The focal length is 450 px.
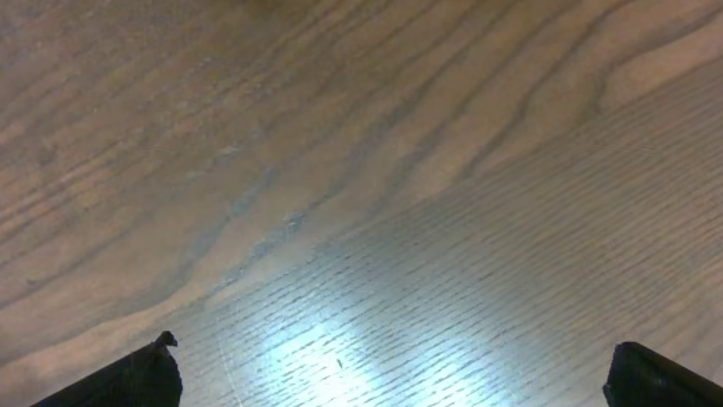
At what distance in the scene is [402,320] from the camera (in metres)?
0.238

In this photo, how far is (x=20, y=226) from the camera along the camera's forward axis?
228 mm

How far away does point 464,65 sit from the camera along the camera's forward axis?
21.0cm

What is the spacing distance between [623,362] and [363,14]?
17.6 cm

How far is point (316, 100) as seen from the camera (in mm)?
214

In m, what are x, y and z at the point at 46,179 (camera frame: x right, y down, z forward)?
(-0.150, -0.011, 0.223)

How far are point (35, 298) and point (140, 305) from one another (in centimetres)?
5.2

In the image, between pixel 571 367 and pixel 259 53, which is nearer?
pixel 259 53

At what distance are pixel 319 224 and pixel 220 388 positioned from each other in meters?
0.108

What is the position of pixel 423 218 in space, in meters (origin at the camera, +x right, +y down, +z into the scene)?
(0.031, 0.007, 0.225)

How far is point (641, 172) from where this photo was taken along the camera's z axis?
0.720 feet

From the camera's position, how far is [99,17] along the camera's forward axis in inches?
8.16

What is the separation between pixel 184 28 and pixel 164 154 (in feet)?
0.192

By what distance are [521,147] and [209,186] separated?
153mm

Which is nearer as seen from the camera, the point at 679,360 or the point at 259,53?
the point at 259,53

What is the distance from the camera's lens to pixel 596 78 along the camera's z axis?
8.27 inches

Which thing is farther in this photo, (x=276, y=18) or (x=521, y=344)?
(x=521, y=344)

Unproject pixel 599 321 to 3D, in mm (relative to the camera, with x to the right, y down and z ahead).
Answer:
(131, 65, 237)

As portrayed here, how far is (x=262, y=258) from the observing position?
0.230 metres

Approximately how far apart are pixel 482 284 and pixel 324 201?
93 mm

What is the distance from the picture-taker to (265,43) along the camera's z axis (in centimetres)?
20.9
